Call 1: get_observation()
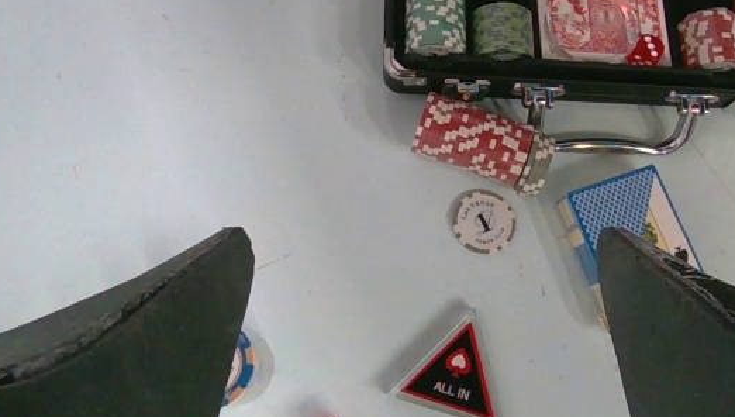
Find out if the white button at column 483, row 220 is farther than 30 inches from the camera No
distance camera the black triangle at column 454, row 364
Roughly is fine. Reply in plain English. The camera is 14 inches from the black triangle at column 454, row 364.
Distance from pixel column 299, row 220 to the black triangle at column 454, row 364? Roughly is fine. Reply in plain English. roughly 5 inches
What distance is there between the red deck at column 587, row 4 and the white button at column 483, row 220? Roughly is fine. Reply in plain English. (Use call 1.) Roughly 6 inches.
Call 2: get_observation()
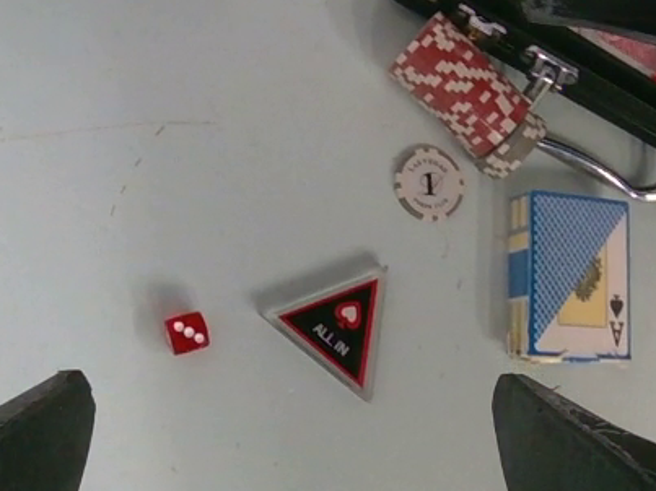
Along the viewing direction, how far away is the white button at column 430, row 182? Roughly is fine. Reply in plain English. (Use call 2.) It's 15 inches away.
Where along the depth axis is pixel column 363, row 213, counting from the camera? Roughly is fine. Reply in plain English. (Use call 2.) Depth: 15 inches.
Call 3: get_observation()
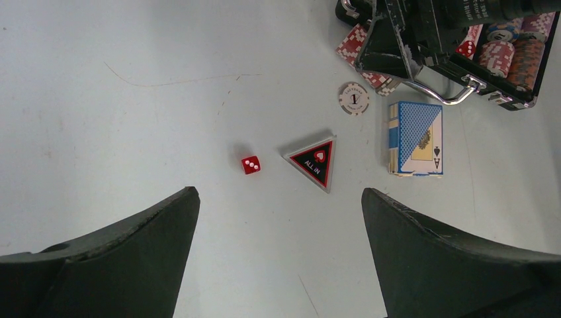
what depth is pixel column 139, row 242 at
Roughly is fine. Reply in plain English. Its depth is about 3 inches.
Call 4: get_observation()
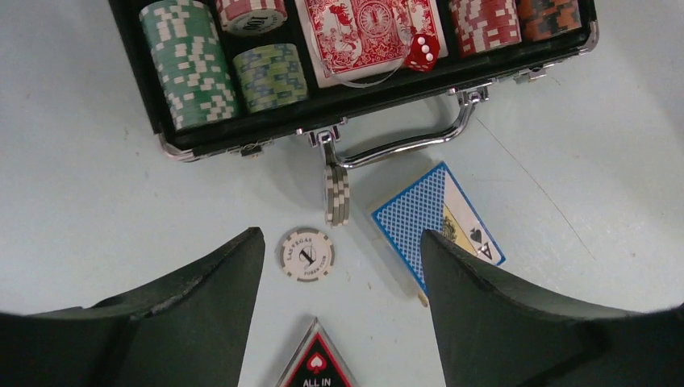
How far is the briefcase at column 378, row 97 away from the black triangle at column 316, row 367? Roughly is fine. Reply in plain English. Approximately 8 inches.
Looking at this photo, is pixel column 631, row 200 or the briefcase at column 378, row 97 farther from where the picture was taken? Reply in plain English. Pixel column 631, row 200 is deeper.
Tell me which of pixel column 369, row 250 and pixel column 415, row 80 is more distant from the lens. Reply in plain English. Pixel column 369, row 250, I'd say.
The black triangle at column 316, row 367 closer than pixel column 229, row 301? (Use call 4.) No
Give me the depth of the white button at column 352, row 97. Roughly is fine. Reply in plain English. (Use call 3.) Close to 14 inches.
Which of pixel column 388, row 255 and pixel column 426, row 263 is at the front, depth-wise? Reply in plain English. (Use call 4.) Pixel column 426, row 263 is closest.
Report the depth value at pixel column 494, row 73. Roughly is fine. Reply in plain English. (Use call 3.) Roughly 14 inches.
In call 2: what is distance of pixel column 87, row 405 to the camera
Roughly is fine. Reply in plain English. Looks like 6 inches.
